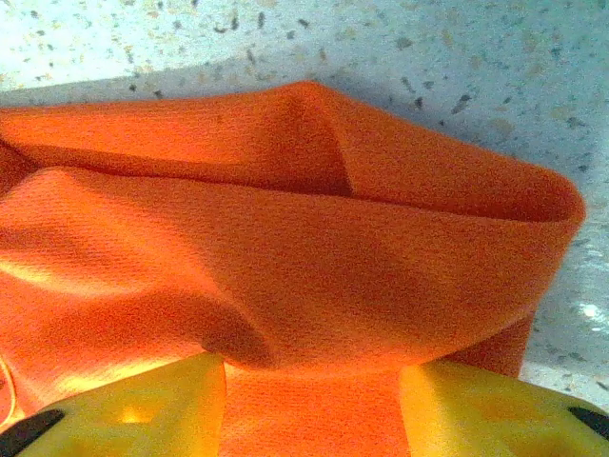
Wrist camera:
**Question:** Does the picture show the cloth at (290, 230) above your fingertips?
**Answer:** yes

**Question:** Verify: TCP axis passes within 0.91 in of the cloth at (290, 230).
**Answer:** no

